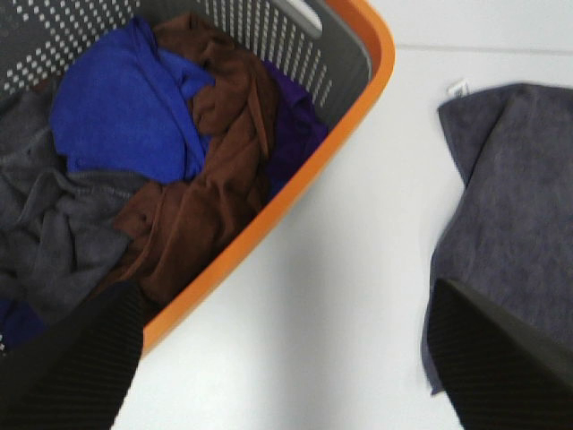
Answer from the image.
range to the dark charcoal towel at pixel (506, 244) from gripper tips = 41 cm.
